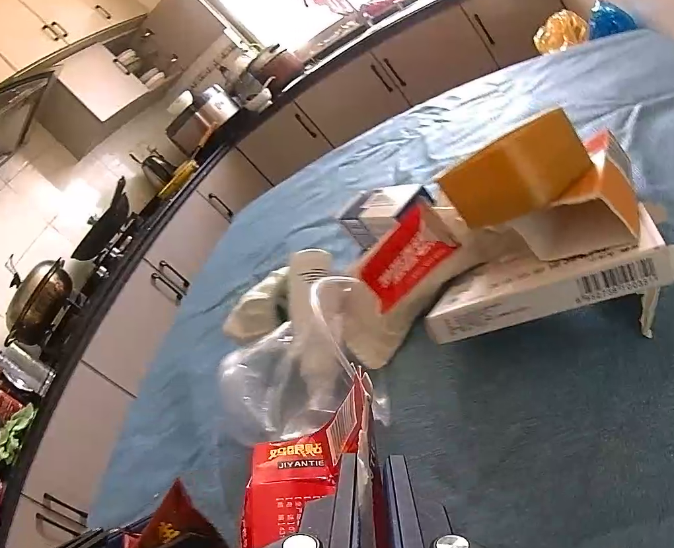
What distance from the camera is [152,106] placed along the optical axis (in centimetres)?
208.8

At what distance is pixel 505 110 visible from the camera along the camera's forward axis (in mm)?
364

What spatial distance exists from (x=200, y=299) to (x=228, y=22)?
6.482 ft

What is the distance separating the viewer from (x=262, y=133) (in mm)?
1650

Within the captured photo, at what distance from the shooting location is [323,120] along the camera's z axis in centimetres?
155.9

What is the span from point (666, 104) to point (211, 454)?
1.463 feet

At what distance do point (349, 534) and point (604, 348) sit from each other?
0.134m

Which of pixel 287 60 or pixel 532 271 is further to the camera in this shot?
pixel 287 60

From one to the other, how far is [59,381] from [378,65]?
1.425m

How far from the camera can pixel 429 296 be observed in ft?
0.701

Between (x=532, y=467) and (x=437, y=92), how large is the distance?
1.481 m

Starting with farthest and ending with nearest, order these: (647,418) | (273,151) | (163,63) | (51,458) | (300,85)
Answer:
(163,63), (273,151), (300,85), (51,458), (647,418)

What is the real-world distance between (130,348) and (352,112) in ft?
3.772

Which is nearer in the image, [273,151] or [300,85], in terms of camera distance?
[300,85]

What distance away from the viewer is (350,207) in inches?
12.31

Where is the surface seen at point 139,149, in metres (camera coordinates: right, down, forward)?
(-1.053, -0.717, 1.939)

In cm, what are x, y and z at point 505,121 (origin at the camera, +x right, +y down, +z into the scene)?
(15.4, -15.3, 34.6)

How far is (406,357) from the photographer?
215mm

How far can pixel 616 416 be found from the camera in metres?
0.120

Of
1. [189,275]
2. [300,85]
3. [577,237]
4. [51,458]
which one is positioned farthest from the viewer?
[300,85]

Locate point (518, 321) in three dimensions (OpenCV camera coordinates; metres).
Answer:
(0.075, 0.018, 0.157)

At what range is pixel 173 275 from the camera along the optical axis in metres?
1.248

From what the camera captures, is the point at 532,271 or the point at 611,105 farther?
the point at 611,105
